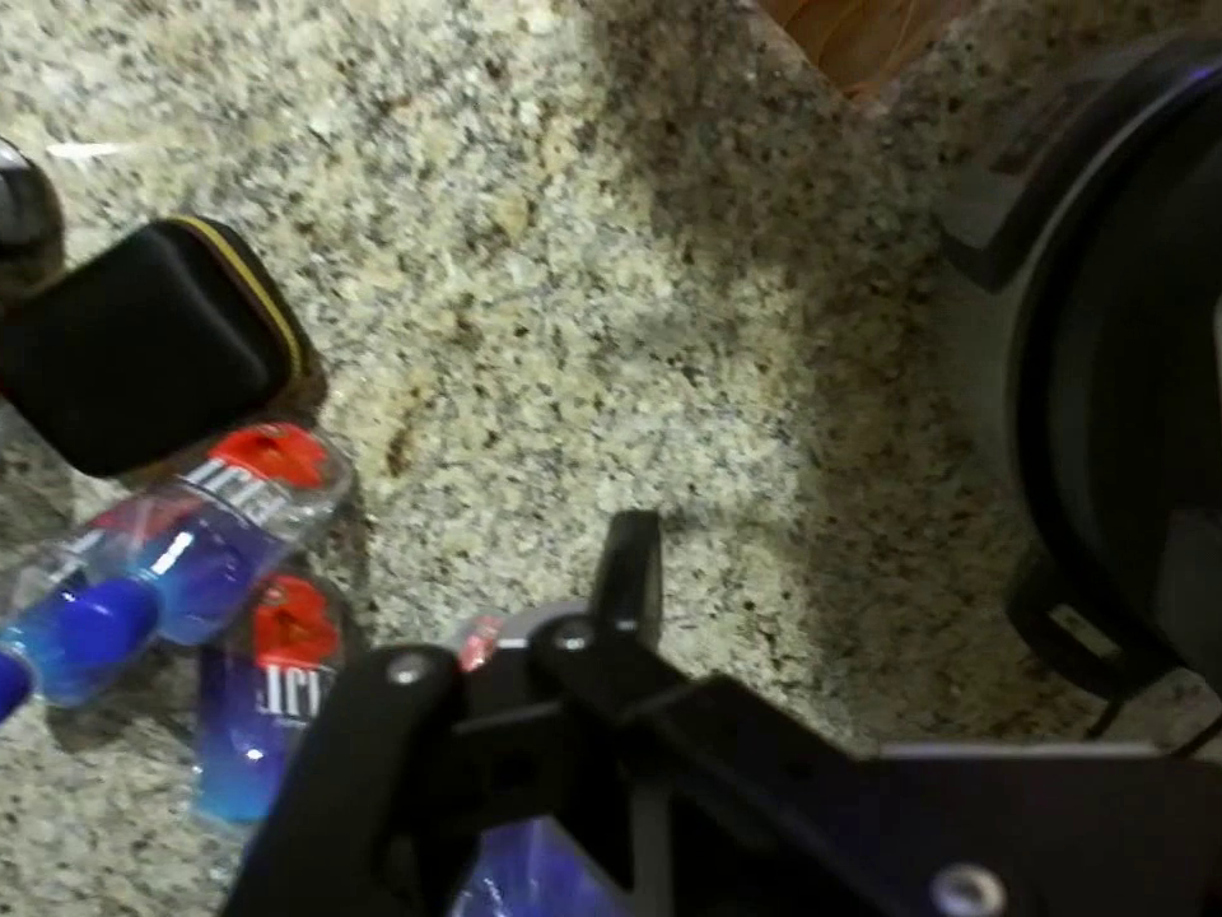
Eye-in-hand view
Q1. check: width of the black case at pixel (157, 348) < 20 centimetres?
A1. Yes

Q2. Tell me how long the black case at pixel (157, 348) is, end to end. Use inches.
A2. 5.5 inches

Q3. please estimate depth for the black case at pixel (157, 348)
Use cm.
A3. 45.6 centimetres

